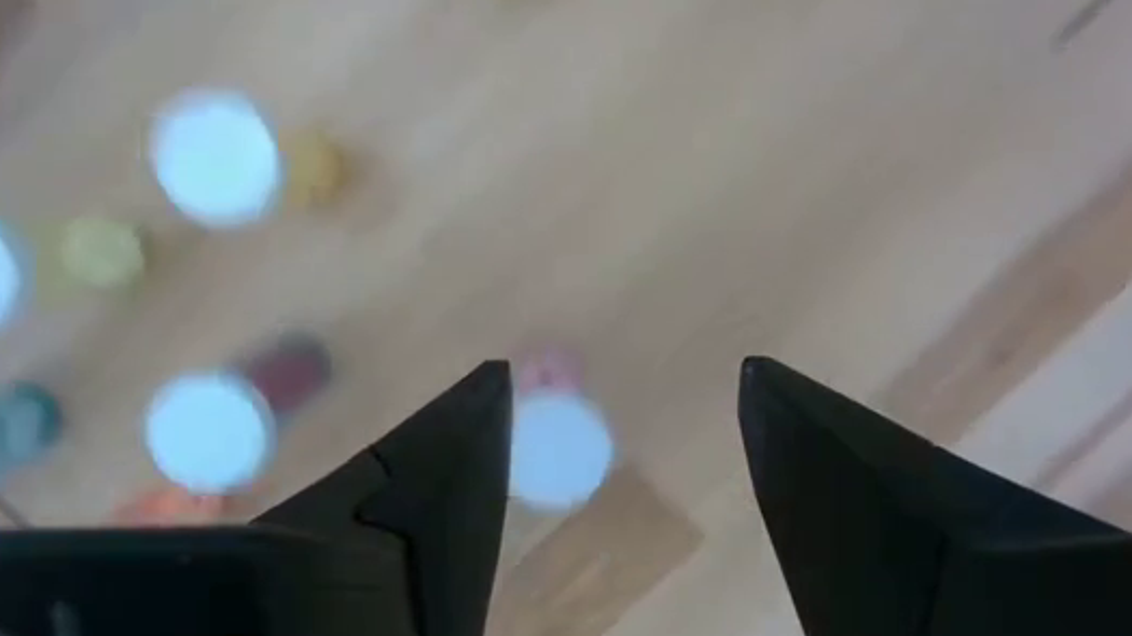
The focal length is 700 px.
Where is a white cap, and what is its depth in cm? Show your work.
Location: (216, 156)
Endpoints: (163, 185), (271, 131)
Size in the image = √((271 - 163)² + (185 - 131)²) = 121 px
Physical size ≈ 2.6 cm
Depth = focal length · physical size / size in the image = 700 · 2.6 / 121 = 15.0 cm
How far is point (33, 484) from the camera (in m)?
0.216
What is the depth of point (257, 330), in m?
0.214
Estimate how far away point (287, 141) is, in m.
0.206
